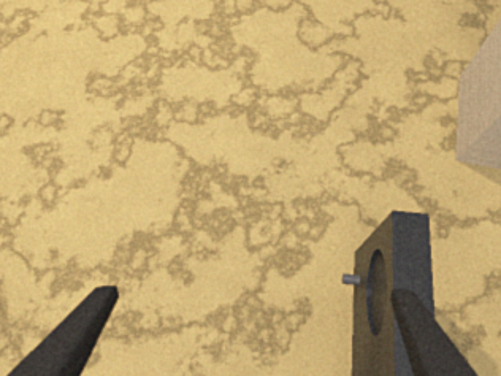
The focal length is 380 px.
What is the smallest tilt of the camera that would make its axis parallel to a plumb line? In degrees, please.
about 22°
